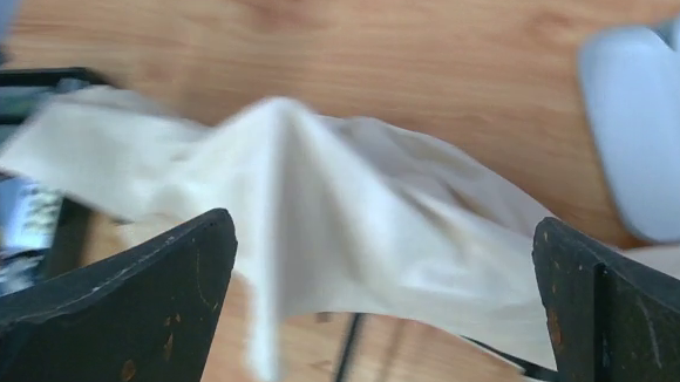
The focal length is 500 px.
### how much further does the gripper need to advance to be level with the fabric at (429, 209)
6.3 centimeters

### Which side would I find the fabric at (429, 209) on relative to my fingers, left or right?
right

